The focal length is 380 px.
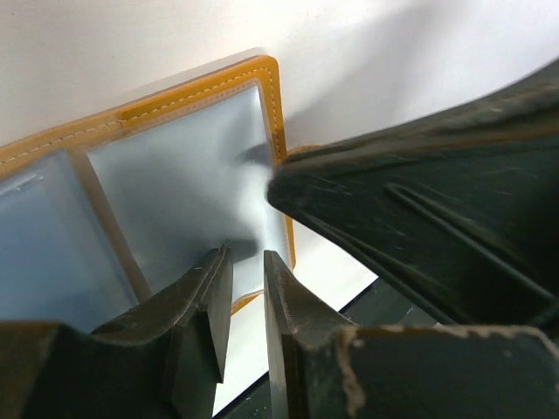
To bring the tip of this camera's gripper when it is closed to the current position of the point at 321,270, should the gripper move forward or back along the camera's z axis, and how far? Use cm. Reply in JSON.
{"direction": "forward", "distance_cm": 6.7}

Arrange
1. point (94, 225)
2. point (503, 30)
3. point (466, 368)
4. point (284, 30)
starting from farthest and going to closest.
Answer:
point (503, 30)
point (284, 30)
point (94, 225)
point (466, 368)

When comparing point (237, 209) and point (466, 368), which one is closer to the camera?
point (466, 368)

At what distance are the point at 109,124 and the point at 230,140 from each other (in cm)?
4.3

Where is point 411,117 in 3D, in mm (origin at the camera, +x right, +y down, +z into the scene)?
(74, -52, 218)

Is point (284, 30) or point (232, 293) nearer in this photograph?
point (284, 30)

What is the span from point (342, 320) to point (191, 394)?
34mm

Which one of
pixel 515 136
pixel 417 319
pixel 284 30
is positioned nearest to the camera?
pixel 515 136

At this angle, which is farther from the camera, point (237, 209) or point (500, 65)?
point (500, 65)

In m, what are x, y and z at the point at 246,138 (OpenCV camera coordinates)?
(-0.012, -0.026, 0.141)

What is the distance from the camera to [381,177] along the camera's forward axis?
0.105 meters

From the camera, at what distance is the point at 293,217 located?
4.62 inches

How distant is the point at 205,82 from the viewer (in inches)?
4.78

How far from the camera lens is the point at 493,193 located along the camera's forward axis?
100mm

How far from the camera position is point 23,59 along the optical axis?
8.6 cm

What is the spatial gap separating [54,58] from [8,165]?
29mm

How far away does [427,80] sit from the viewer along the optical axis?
0.703ft

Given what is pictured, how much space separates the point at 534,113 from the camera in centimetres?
9.6

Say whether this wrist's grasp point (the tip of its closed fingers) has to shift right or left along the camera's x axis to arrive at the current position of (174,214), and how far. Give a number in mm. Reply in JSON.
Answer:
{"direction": "left", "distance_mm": 24}

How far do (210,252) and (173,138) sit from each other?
0.137 feet

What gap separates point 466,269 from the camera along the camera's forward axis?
11.0 centimetres

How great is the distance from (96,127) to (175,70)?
30mm

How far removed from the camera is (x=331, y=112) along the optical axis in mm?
169

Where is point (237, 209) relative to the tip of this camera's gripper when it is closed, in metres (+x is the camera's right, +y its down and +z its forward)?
(-0.004, -0.018, 0.003)

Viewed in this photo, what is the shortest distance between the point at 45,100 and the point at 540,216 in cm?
12.9

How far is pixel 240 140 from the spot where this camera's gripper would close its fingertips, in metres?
0.044

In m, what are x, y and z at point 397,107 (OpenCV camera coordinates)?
(0.062, -0.054, 0.204)
